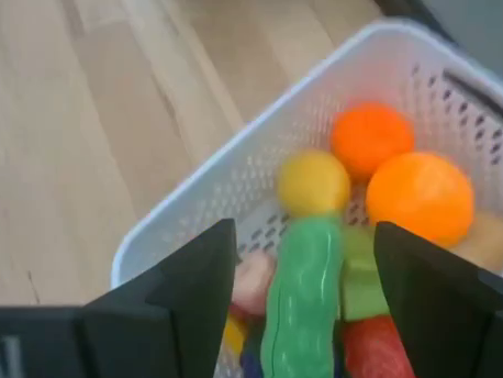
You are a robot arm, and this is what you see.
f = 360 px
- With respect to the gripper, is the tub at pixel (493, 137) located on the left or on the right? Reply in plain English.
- To bring the tool in line with the tub at pixel (493, 137), nudge it right.
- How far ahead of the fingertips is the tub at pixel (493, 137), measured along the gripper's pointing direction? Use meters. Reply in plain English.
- Measured along the approach axis, the fingertips are short of the tub at pixel (493, 137) by 0.097 meters.
